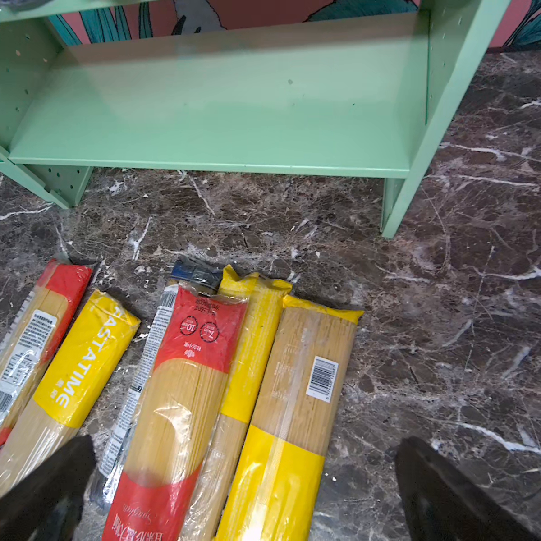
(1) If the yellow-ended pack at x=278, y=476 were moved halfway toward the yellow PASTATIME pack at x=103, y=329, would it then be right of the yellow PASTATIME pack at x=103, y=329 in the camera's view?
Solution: yes
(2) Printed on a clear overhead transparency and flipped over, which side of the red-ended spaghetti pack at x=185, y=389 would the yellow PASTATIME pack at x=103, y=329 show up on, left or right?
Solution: right
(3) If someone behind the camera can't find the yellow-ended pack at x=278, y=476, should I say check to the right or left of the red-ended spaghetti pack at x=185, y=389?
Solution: right
